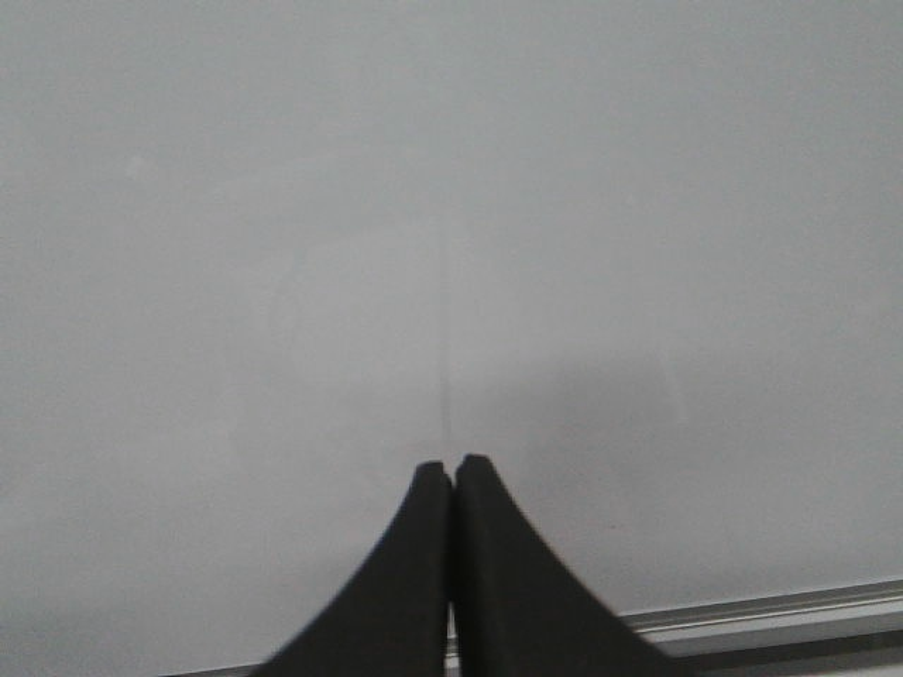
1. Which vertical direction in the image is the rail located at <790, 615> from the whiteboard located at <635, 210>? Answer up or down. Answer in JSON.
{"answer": "down"}
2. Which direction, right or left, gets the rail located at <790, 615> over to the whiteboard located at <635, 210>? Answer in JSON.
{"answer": "left"}
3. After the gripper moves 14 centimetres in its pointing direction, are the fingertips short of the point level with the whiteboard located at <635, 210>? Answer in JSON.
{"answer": false}
